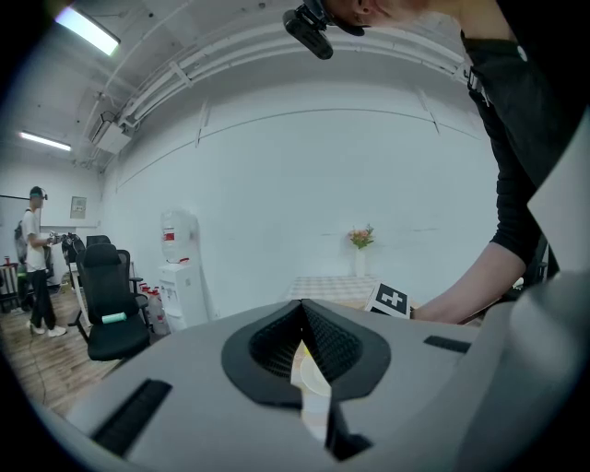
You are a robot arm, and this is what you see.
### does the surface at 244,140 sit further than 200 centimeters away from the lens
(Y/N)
N.

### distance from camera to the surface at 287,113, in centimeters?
About 101.4 centimeters.

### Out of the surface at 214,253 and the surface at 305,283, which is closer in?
The surface at 305,283.

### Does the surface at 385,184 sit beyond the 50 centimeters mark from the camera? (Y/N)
Y.

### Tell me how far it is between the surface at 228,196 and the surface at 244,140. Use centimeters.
About 53.4 centimeters.

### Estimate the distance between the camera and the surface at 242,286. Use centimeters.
About 108.7 centimeters.

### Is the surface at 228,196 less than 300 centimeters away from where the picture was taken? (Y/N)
Y.

